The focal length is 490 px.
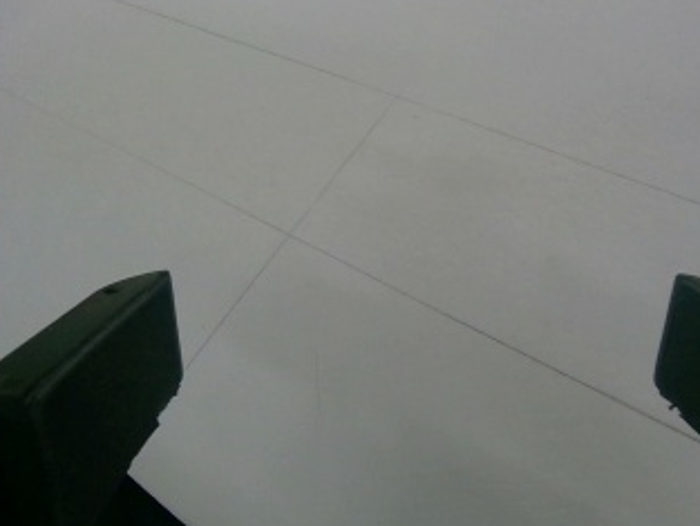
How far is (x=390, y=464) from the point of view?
165mm

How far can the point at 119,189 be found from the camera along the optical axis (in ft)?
0.80

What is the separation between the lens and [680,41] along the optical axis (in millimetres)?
235

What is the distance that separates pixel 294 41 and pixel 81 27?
0.14 meters

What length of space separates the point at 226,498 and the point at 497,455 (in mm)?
93

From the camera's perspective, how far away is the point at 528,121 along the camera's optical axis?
0.23 m

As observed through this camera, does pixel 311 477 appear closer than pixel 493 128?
Yes

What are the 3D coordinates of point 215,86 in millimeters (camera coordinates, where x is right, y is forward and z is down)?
(-73, 269, -97)

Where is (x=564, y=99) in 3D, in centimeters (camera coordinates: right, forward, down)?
(10.3, 22.8, -7.8)

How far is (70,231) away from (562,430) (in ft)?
0.75

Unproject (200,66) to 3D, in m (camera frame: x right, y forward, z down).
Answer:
(-0.085, 0.279, -0.112)

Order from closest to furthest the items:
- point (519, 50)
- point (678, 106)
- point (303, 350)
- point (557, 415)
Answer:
1. point (557, 415)
2. point (303, 350)
3. point (678, 106)
4. point (519, 50)

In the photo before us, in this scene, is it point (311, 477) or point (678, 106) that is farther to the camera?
point (678, 106)

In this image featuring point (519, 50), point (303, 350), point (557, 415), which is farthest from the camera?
point (519, 50)

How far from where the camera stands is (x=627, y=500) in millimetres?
148

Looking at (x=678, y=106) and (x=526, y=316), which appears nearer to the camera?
(x=526, y=316)

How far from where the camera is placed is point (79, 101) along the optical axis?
0.916ft

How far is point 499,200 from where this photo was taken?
20.7 cm

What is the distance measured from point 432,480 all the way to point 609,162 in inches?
6.00

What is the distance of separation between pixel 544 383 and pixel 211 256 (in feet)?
0.48

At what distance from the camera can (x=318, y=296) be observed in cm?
19.9

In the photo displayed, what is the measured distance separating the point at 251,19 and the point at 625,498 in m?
0.30

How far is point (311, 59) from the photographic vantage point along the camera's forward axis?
0.27 metres
